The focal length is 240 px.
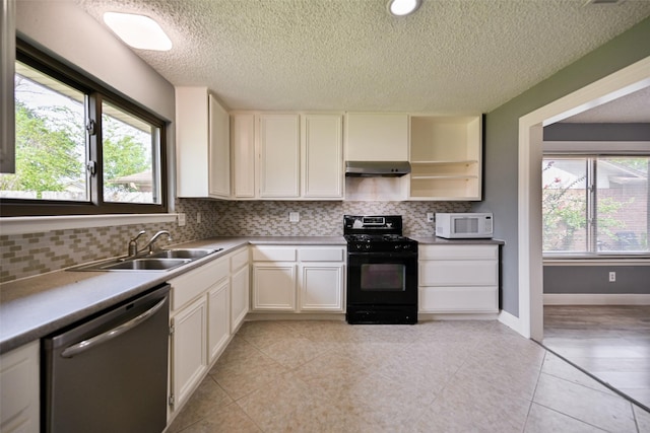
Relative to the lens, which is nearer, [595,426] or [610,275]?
[595,426]

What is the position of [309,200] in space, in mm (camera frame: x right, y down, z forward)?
(-186, -192, 2889)

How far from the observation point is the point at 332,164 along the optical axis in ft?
9.33

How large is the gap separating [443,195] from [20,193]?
3595 millimetres

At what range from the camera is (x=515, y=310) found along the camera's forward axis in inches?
95.9

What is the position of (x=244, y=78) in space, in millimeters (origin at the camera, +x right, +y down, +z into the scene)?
(-696, -1190, 2104)

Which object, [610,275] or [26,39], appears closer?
[26,39]

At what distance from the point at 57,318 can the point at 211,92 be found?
2.26 meters

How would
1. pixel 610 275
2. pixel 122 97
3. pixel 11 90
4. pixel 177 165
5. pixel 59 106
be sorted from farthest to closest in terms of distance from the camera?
pixel 610 275 → pixel 177 165 → pixel 122 97 → pixel 59 106 → pixel 11 90

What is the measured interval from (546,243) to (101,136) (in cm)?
470

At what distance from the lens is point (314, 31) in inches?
60.4

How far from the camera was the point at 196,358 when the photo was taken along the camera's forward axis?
1531 mm

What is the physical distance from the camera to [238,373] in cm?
177

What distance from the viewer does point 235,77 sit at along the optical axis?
6.86 feet

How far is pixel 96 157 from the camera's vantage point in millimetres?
1539

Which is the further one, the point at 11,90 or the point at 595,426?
the point at 595,426

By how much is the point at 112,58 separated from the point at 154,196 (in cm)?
104

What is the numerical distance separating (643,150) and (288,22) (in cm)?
443

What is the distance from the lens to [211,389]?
1.61 metres

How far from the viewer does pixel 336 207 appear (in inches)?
123

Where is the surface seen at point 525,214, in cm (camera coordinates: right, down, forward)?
(187, -2, 228)

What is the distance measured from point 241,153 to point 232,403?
2328 millimetres

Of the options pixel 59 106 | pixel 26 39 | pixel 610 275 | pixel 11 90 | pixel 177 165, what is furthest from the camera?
pixel 610 275
